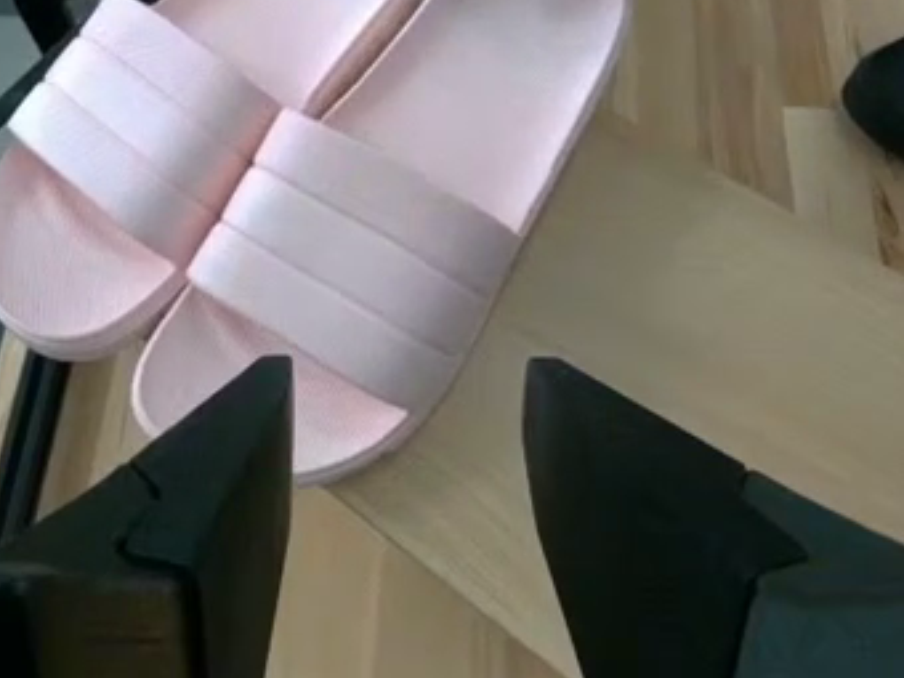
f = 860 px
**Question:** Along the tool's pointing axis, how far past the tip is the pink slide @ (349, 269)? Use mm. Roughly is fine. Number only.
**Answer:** 163

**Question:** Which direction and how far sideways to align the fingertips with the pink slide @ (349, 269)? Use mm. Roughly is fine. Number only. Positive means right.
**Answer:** -10

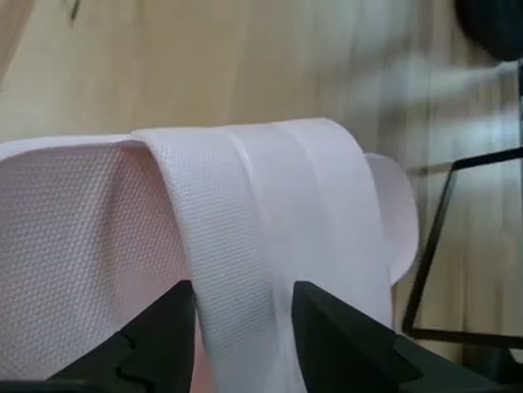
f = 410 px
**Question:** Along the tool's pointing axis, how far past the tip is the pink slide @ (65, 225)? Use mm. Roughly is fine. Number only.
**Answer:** 8

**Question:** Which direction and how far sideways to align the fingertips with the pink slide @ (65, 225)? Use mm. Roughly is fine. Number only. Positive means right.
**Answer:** -51

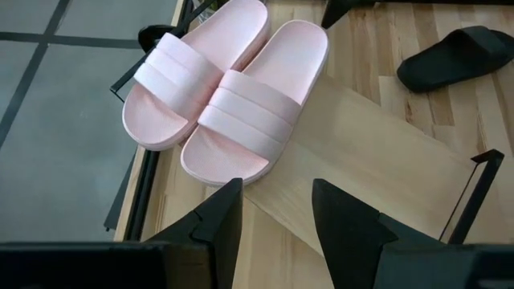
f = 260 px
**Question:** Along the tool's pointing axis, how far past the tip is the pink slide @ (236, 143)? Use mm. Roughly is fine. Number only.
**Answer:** 165

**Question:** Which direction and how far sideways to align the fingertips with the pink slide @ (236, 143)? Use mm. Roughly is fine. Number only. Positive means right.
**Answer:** -34

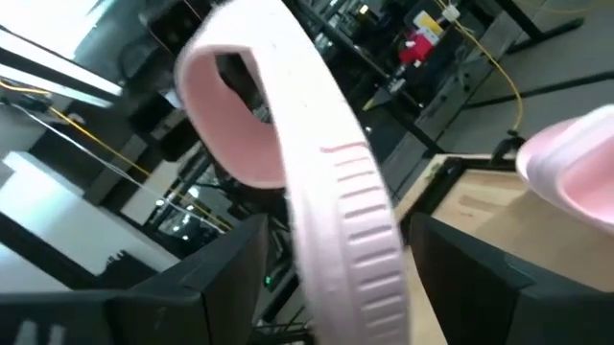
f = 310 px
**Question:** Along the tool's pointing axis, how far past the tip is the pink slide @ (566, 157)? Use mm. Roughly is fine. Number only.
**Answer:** 131

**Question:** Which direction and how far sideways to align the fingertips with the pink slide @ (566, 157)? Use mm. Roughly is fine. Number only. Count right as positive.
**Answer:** 184

